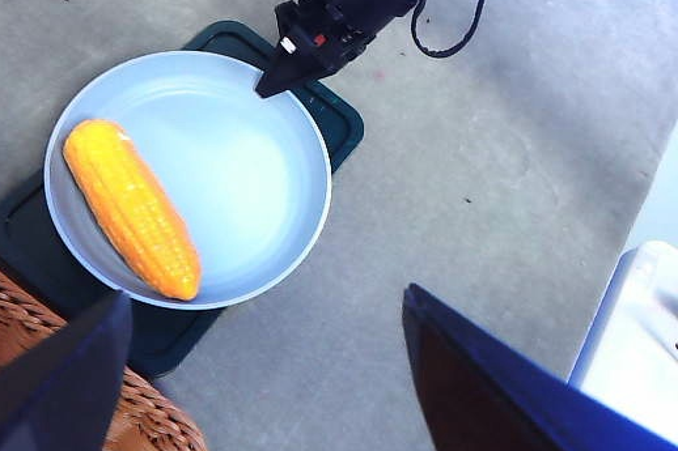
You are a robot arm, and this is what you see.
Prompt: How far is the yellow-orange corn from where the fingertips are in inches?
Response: 11.5 inches.

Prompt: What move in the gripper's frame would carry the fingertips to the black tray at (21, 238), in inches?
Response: Left: 6.7 inches, down: 4.8 inches, forward: 10.2 inches.

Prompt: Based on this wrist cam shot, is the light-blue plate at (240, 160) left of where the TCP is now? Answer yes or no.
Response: Yes.

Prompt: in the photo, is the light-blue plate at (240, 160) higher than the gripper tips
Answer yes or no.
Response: Yes.

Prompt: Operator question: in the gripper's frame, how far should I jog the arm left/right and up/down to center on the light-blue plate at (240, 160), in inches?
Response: Left: 0.9 inches, down: 3.6 inches.

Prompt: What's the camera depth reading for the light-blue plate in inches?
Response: 18.5 inches.

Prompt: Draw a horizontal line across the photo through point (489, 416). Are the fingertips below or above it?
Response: Above.

